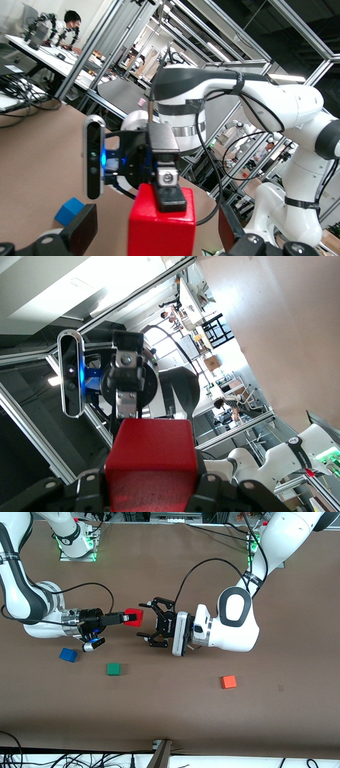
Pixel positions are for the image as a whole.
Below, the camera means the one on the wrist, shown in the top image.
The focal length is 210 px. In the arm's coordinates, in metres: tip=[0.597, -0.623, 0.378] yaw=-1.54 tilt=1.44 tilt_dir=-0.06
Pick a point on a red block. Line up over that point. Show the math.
Red block: pixel (161, 226)
Spot straight below the gripper: (131, 242)
Offset right in the picture ≈ 0.013 m
Offset up in the picture ≈ 0.006 m
Picture right, in the arm's axes = (cos(yaw), sin(yaw)) = (cos(-1.54), sin(-1.54)) = (0.031, -1.000)
Picture up, in the arm's axes = (-sin(yaw), cos(yaw)) = (1.000, 0.031)
Move = offset right × picture right + offset up × picture up = 0.013 × (0.031, -1.000) + 0.006 × (1.000, 0.031) = (0.006, -0.013) m
Target = tip + move = (0.597, -0.623) + (0.006, -0.013) = (0.603, -0.636) m
Length of the move = √(0.006² + (-0.013)²) = 0.014 m
Lined up before the move (within 0.02 m)? 0.014 < 0.02, so yes
